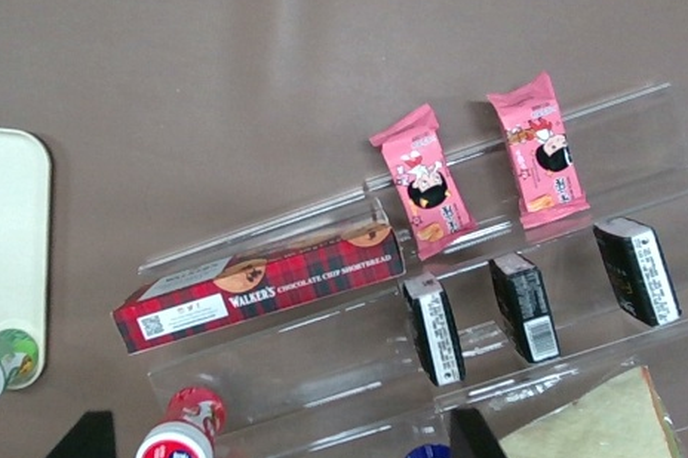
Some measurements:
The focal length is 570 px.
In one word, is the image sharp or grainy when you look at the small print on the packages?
Grainy

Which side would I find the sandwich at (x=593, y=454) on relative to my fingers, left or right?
right

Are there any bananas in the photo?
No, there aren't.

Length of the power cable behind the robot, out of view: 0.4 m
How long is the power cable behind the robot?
The power cable is 0.4 m long.

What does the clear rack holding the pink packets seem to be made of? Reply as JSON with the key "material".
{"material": "clear plastic"}

